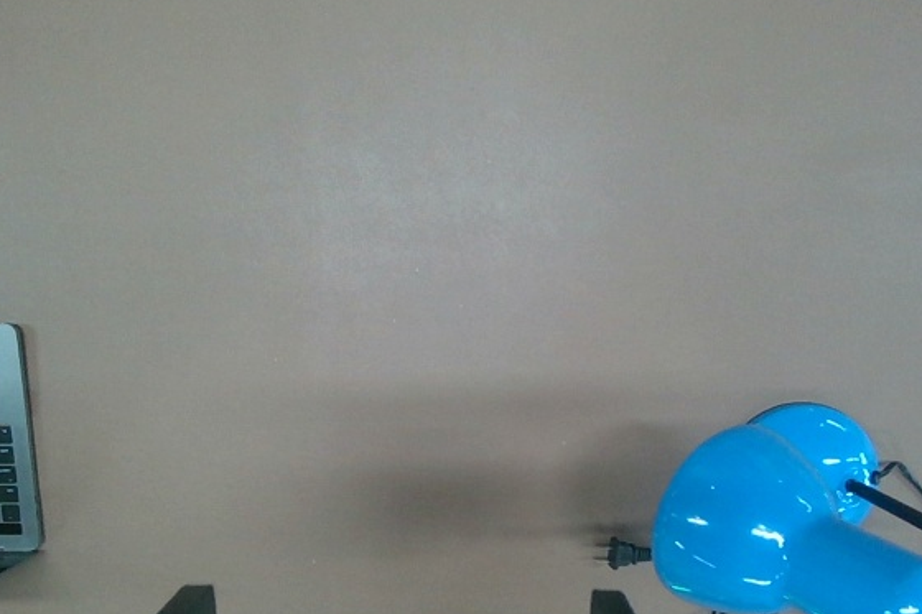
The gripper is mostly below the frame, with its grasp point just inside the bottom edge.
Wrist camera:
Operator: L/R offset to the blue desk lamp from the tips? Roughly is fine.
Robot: Right: 20 centimeters
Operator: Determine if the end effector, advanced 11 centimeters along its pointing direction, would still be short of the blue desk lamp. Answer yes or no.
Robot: Yes
